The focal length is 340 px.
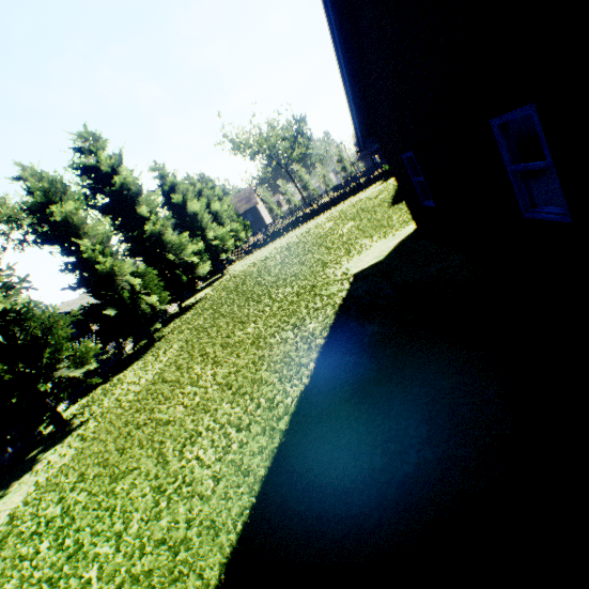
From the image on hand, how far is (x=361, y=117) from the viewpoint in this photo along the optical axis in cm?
1079

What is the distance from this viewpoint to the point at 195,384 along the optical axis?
357 inches

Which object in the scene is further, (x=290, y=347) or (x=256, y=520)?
(x=290, y=347)

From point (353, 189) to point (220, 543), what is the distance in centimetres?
3572

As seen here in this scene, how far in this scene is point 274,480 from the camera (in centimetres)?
426

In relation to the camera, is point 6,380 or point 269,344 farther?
point 6,380

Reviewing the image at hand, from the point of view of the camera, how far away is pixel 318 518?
11.4ft

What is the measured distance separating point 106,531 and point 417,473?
15.9ft

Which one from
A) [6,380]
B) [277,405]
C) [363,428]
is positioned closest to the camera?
[363,428]

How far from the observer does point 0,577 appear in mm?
5657

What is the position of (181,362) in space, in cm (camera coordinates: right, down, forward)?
(-390, 238, 1183)

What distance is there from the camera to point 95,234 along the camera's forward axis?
56.8ft

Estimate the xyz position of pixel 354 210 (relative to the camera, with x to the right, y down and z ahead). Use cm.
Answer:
(463, -645, 2631)

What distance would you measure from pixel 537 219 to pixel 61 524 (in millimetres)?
9604

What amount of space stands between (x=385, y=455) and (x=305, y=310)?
6.48m

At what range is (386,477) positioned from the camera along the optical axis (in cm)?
344

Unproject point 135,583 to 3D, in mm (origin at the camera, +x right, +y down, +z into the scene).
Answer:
(-1861, 3386, 3980)

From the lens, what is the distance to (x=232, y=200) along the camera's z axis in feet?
256

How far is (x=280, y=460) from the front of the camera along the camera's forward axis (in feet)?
15.0

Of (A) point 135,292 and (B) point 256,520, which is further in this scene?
(A) point 135,292

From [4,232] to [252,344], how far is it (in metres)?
40.4

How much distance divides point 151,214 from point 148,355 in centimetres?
1276

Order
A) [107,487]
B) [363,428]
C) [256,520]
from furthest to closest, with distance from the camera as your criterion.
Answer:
1. [107,487]
2. [363,428]
3. [256,520]
